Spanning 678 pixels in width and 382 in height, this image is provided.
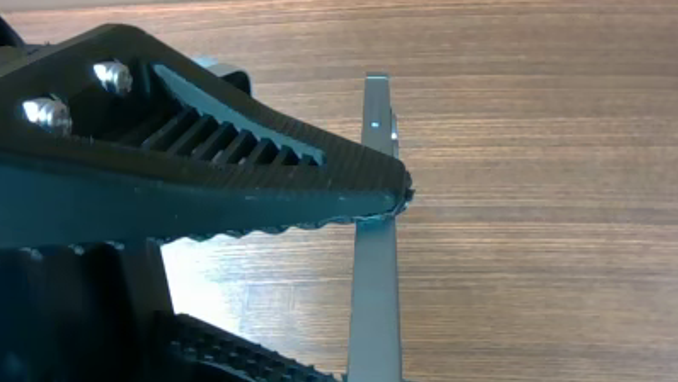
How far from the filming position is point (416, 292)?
413 mm

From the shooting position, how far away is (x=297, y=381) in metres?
0.158

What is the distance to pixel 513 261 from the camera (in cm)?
40.9

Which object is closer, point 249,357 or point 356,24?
point 249,357

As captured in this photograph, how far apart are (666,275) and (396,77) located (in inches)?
10.66

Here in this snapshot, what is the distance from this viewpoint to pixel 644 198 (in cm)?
41.1

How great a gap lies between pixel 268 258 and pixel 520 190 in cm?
20.8

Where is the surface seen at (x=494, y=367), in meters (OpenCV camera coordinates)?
(0.111, 0.125, 0.381)

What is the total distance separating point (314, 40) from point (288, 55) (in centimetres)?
2.8

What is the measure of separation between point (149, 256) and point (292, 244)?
0.282 metres

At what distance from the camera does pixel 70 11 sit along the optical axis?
1.923ft

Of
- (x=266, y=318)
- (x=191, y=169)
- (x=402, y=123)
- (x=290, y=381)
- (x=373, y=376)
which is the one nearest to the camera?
(x=373, y=376)

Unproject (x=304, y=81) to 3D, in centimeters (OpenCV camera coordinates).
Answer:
(-3.0, -9.9, 50.6)

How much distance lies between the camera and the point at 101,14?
577 mm

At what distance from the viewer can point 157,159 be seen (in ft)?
0.322

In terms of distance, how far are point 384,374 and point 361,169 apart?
1.77 inches

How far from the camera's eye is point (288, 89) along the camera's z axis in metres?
0.505

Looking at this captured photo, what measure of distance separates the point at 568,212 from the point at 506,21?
189 mm

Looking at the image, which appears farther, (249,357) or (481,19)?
(481,19)

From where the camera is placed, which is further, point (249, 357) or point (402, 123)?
point (402, 123)

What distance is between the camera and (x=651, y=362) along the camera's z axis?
364mm

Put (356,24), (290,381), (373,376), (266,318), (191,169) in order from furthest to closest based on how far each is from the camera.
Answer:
(356,24) > (266,318) > (290,381) > (191,169) > (373,376)

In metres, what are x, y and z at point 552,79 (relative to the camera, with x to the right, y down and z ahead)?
(0.184, -0.096, 0.465)
